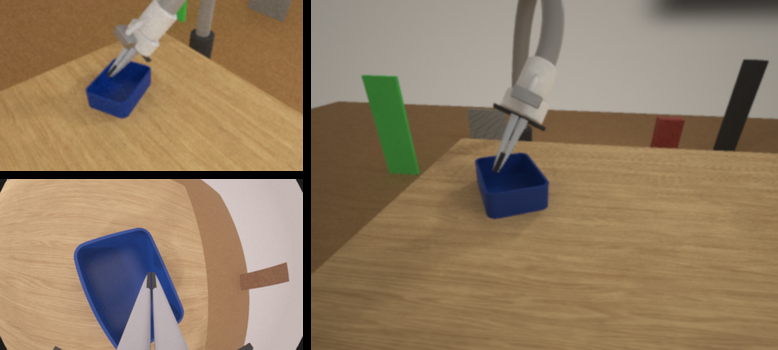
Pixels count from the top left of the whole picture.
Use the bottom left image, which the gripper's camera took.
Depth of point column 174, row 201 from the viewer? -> Approximately 0.31m
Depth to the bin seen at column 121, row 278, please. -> Approximately 0.18m
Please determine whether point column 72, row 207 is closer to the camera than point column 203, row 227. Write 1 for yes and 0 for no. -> 1
